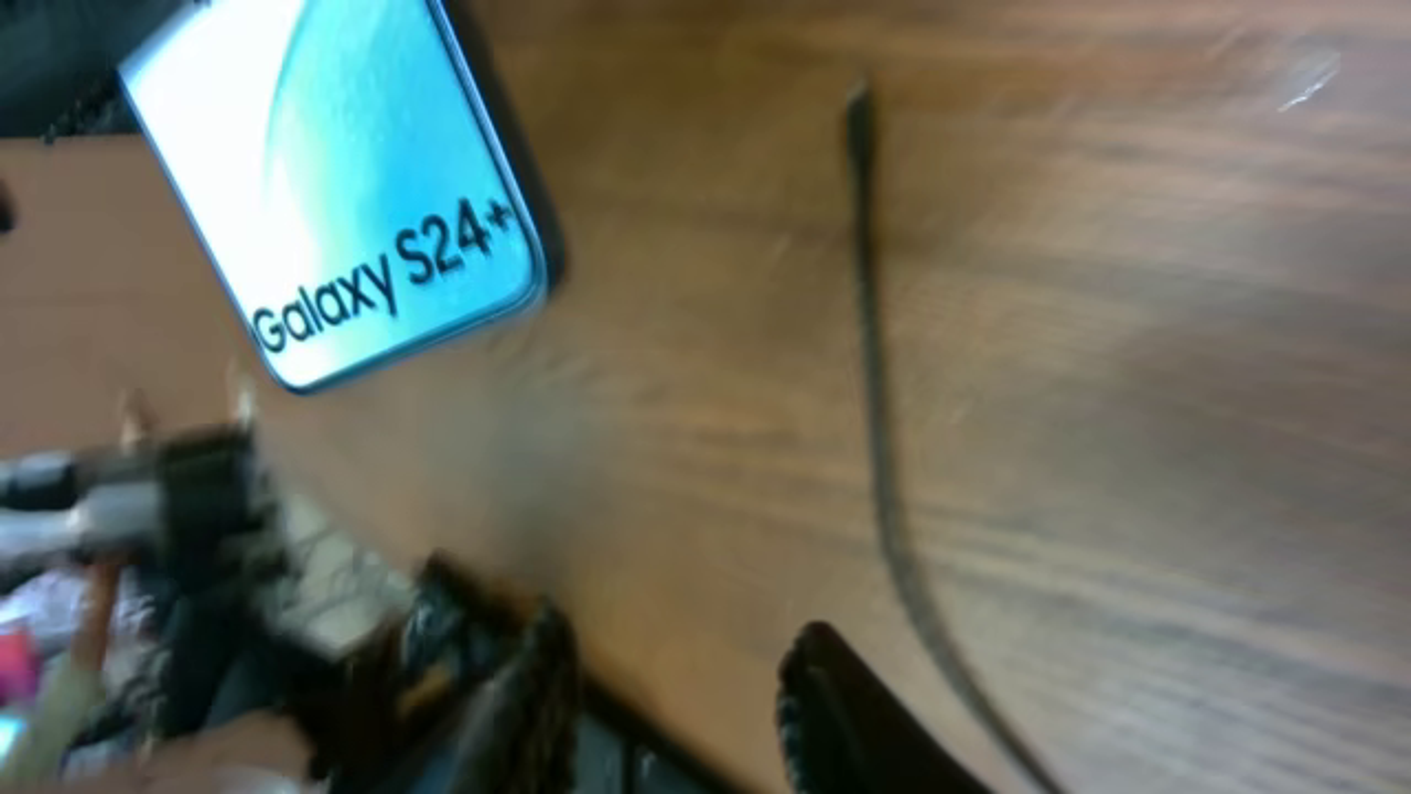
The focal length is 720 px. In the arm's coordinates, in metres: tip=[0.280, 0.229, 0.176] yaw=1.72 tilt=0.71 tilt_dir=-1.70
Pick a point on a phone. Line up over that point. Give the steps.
Phone: at (320, 106)
Going straight down, the gripper lands at: (1062, 396)
Error right in the image ≈ -0.078 m
Error up in the image ≈ 0.074 m
Image right, in the arm's axes = (cos(yaw), sin(yaw)) = (cos(1.72), sin(1.72)) = (-0.149, 0.989)
Image up, in the arm's axes = (-sin(yaw), cos(yaw)) = (-0.989, -0.149)
Move = error right × image right + error up × image up = -0.078 × (-0.149, 0.989) + 0.074 × (-0.989, -0.149) = (-0.062, -0.088) m
New position = tip + move = (0.280, 0.229) + (-0.062, -0.088) = (0.218, 0.141) m
Length of the move = √((-0.062)² + (-0.088)²) = 0.108 m
Lined up before the move (within 0.02 m)? 0.108 ≥ 0.02, so no
